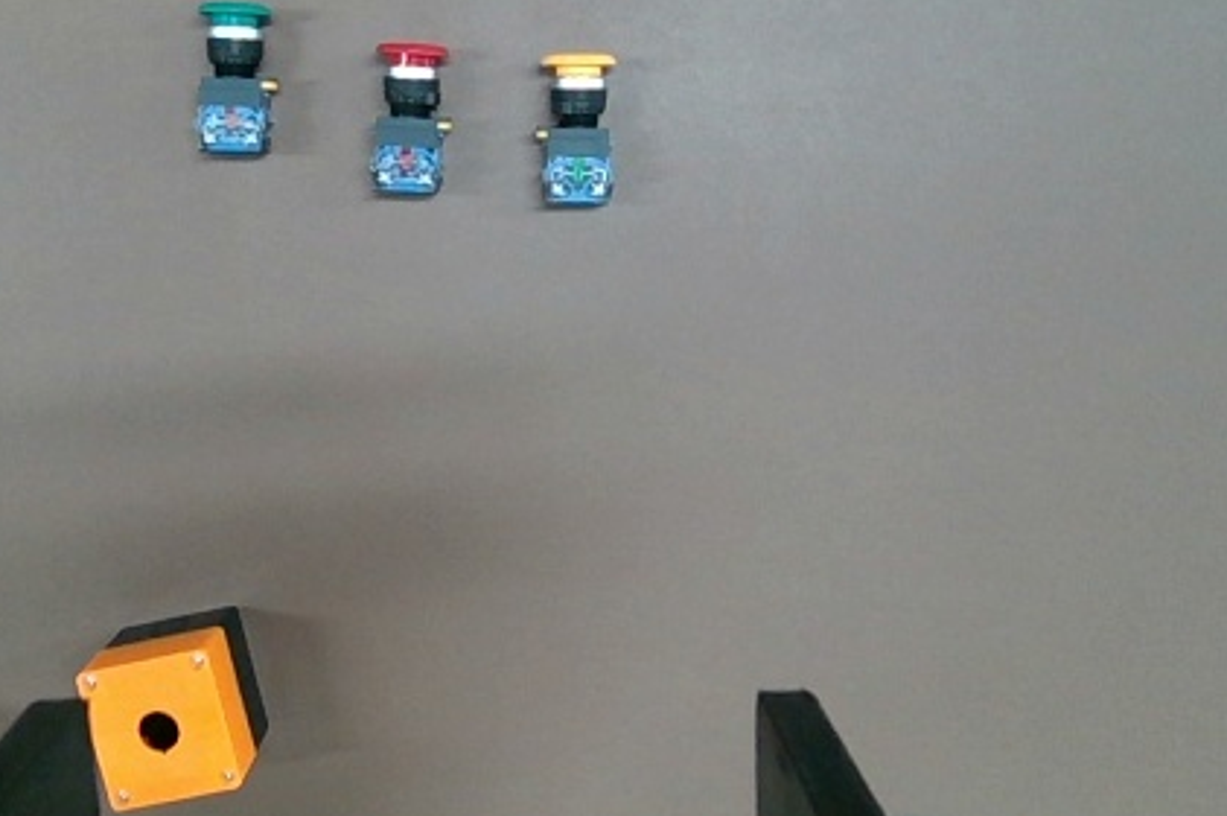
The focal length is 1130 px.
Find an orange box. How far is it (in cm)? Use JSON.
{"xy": [173, 692], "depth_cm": 58.9}
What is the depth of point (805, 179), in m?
0.609
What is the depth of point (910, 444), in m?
0.622
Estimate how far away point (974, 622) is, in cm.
63.2
